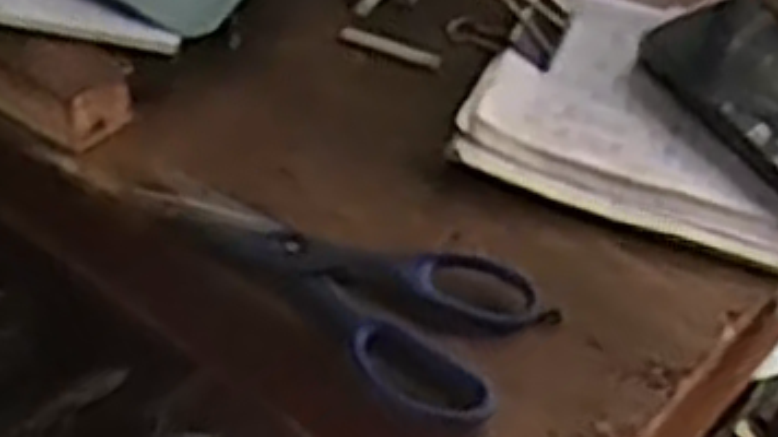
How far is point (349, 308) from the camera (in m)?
0.66
